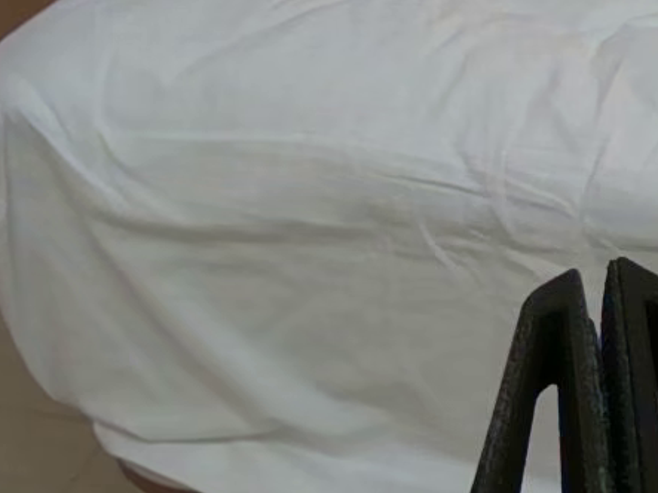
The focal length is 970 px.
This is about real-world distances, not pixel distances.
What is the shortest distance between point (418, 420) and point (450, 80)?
0.203m

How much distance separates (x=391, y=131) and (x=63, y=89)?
19.5cm

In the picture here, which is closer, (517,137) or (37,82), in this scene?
(517,137)

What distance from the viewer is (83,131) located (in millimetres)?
589

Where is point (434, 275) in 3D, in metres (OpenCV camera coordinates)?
(0.059, 0.016, 0.537)

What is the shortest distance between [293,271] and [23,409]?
727 mm

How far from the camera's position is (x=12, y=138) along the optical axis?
0.604 metres

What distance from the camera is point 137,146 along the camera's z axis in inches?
22.84

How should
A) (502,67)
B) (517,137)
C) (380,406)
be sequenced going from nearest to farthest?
(517,137)
(502,67)
(380,406)

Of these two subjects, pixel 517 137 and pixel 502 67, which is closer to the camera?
pixel 517 137

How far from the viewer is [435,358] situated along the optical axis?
0.562 meters

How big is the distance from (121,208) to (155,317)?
70 mm

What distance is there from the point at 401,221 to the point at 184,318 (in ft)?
0.510

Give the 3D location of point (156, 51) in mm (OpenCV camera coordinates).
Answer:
(-96, -112, 608)

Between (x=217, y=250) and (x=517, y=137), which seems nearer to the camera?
(x=517, y=137)

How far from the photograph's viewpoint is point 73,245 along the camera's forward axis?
61.5cm

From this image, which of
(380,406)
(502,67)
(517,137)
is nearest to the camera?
(517,137)

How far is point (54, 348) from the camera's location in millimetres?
673

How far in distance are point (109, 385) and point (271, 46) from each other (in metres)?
0.243

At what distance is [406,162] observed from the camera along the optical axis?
0.524 metres

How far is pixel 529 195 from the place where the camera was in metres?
0.501

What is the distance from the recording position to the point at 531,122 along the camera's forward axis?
517 millimetres

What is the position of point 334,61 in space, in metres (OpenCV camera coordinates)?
(0.006, -0.105, 0.575)
